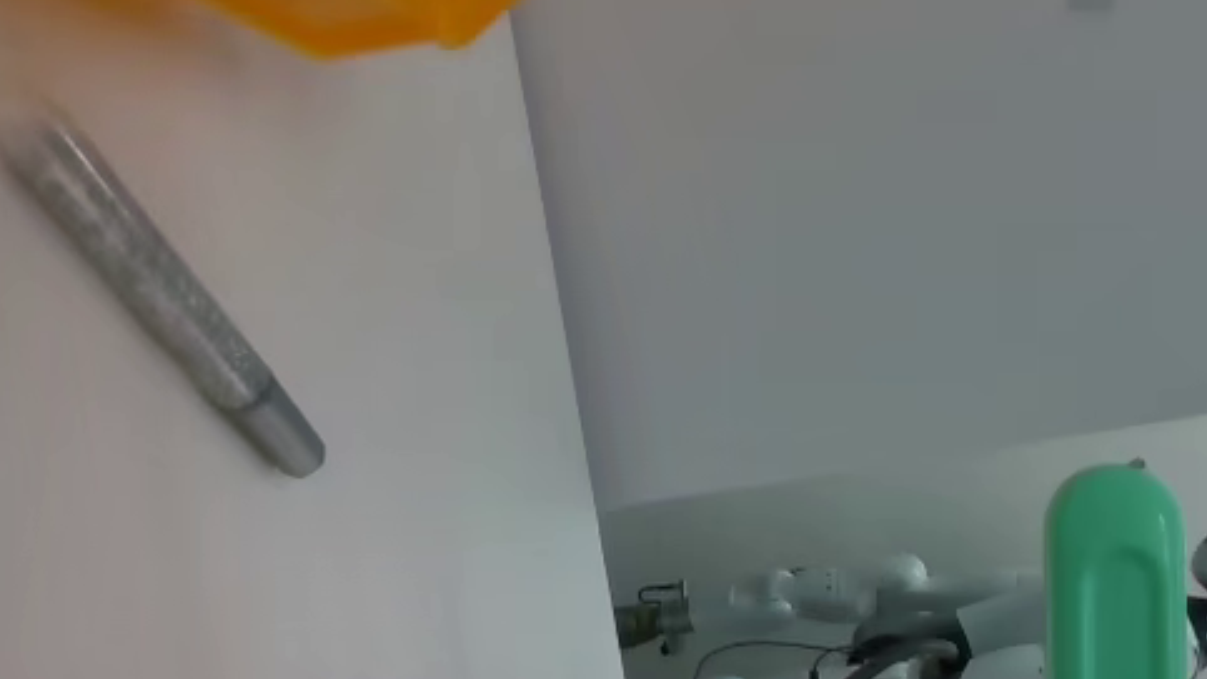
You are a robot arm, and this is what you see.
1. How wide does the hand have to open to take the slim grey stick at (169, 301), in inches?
0.6 in.
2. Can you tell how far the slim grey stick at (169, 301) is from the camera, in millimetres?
325 mm.
